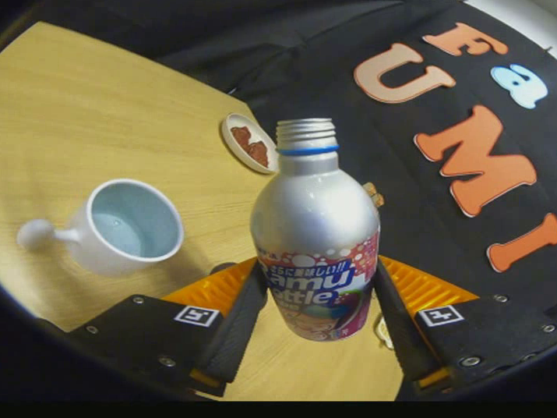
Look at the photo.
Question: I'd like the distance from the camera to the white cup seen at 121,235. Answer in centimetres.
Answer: 18.7 cm.

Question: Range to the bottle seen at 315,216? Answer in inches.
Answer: 4.1 in.

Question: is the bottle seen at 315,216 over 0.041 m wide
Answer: Yes.

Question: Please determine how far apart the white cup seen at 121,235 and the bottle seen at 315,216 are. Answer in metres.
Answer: 0.210 m.

